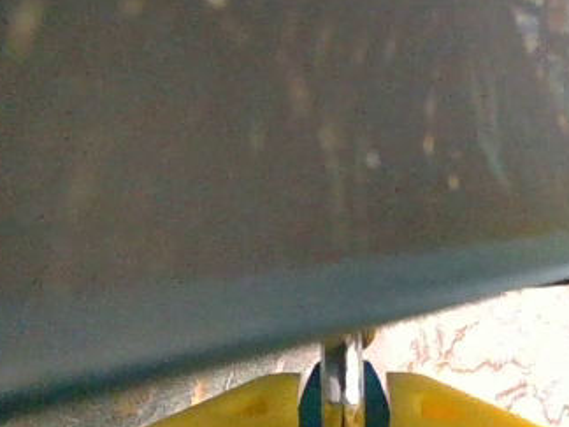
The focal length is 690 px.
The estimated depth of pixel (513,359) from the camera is 0.209 meters.
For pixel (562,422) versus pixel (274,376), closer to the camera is pixel (274,376).
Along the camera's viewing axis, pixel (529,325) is 0.220 meters out.
